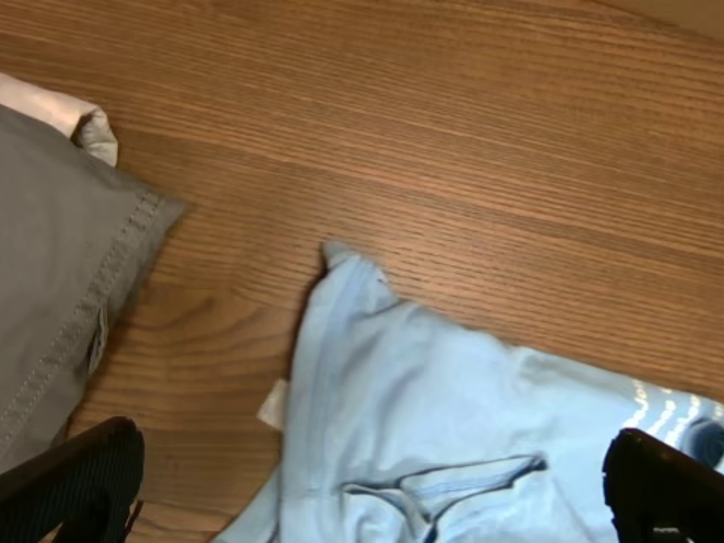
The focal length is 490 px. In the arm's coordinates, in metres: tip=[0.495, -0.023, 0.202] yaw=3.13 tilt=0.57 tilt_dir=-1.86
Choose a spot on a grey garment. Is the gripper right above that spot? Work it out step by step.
Grey garment: pixel (32, 227)
Going straight down, the gripper lands at: (318, 361)
Offset right in the image ≈ -0.131 m
Offset up in the image ≈ 0.064 m
Image right, in the arm's axes = (cos(yaw), sin(yaw)) = (cos(3.13), sin(3.13)) = (-1.000, 0.012)
Image up, in the arm's axes = (-sin(yaw), cos(yaw)) = (-0.012, -1.000)
Move = offset right × image right + offset up × image up = -0.131 × (-1.000, 0.012) + 0.064 × (-0.012, -1.000) = (0.130, -0.066) m
Target = tip + move = (0.495, -0.023) + (0.130, -0.066) = (0.625, -0.089) m
Length of the move = √(0.130² + (-0.066)²) = 0.146 m
Lined up (within 0.02 m)? 0.146 ≥ 0.02, so no
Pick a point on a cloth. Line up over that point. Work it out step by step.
Cloth: pixel (451, 427)
Going straight down, the gripper lands at: (318, 361)
Offset right in the image ≈ 0.080 m
Offset up in the image ≈ -0.040 m
Image right, in the arm's axes = (cos(yaw), sin(yaw)) = (cos(3.13), sin(3.13)) = (-1.000, 0.012)
Image up, in the arm's axes = (-sin(yaw), cos(yaw)) = (-0.012, -1.000)
Move = offset right × image right + offset up × image up = 0.080 × (-1.000, 0.012) + (-0.040) × (-0.012, -1.000) = (-0.080, 0.041) m
Target = tip + move = (0.495, -0.023) + (-0.080, 0.041) = (0.415, 0.018) m
Length of the move = √((-0.080)² + 0.041²) = 0.090 m
Lined up already (within 0.02 m)? 0.090 ≥ 0.02, so no
